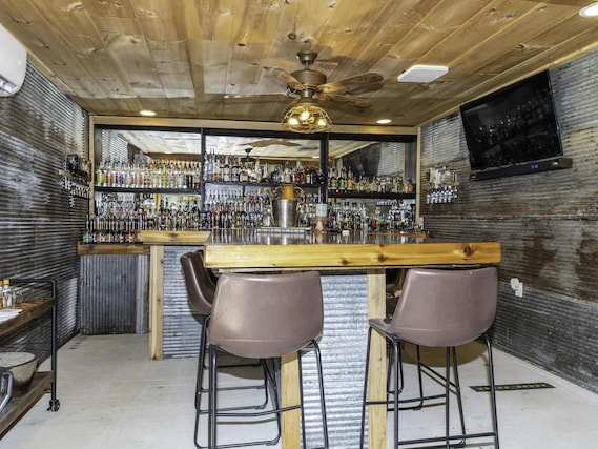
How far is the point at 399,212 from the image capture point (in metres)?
5.67

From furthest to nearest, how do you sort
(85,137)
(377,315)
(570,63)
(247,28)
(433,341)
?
(85,137)
(570,63)
(247,28)
(377,315)
(433,341)

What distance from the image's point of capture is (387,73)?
11.7ft

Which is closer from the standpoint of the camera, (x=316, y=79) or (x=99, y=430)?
(x=99, y=430)

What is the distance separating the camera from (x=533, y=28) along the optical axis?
2746 mm

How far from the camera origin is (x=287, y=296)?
63.9 inches

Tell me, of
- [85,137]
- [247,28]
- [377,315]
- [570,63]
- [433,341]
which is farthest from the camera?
[85,137]

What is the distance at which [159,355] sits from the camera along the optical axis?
11.9 feet

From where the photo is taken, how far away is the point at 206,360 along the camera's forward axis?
371cm

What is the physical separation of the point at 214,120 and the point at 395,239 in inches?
136

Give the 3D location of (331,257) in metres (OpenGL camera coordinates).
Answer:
(0.13, -0.13, -1.77)

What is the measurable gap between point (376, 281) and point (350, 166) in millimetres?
3888

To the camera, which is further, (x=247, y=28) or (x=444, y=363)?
(x=444, y=363)

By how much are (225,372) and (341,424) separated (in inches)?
58.9

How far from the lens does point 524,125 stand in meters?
3.61

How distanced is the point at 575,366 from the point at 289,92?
9.45 ft

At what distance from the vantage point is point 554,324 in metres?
3.42

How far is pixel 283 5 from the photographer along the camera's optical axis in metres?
2.40

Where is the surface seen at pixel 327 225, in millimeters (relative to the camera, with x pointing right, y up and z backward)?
(360, -13, -5518)

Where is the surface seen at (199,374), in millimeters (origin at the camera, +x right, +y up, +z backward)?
(-563, -845, -2406)

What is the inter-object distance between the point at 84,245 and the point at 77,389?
1.86 m

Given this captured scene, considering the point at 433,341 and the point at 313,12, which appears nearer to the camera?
the point at 433,341

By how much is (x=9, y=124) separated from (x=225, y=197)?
8.53 ft
